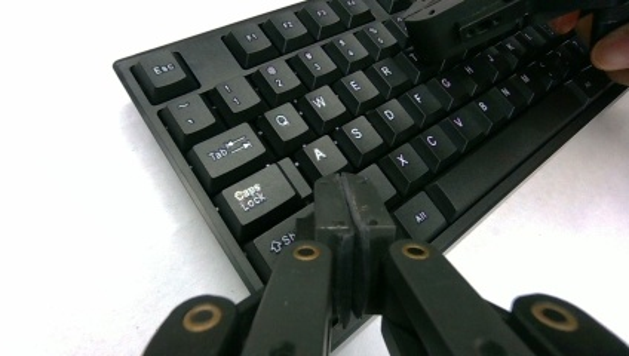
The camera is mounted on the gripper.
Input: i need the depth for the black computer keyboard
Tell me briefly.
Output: 4.8 in, roughly.
